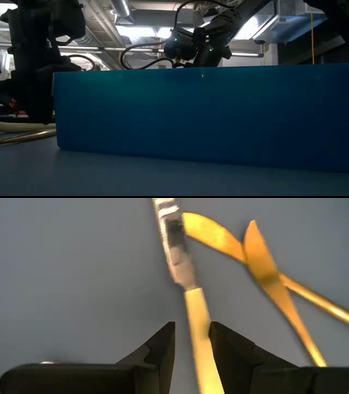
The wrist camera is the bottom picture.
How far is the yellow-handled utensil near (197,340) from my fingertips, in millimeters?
I estimate 13mm.
